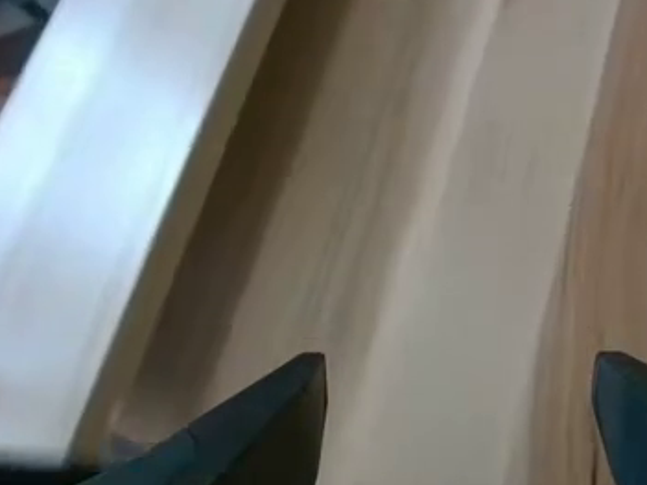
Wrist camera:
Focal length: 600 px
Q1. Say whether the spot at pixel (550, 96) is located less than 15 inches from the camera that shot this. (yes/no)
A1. Yes

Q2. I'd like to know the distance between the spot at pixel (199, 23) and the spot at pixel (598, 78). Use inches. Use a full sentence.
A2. From the spot at pixel (199, 23) to the spot at pixel (598, 78) it is 6.0 inches.

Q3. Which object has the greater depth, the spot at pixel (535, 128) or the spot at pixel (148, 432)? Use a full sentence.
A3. Of the spot at pixel (535, 128) and the spot at pixel (148, 432), the more distant from the viewpoint is the spot at pixel (148, 432).

